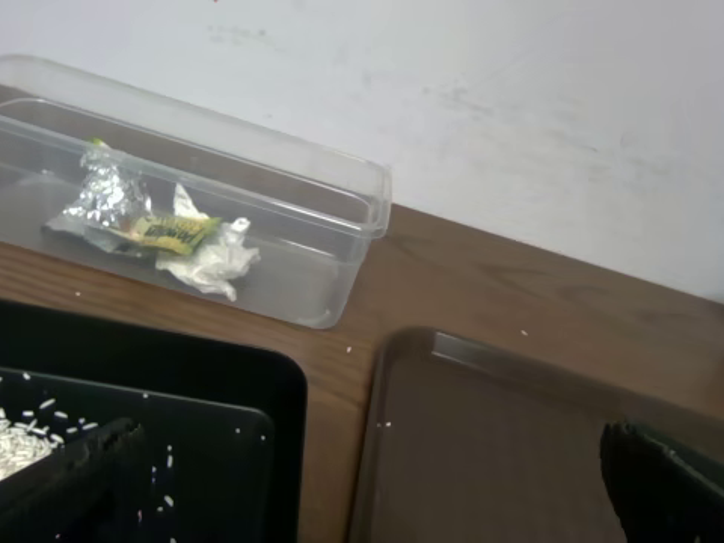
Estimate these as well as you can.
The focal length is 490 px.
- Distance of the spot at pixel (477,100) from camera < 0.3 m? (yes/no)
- no
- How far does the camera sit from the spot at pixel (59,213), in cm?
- approx. 33.6 cm
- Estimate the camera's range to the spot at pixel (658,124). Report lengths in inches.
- approx. 21.8 in
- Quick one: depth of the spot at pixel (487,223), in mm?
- approx. 630 mm
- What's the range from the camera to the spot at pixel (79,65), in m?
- approx. 0.565 m
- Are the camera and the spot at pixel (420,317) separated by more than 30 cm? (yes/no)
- yes
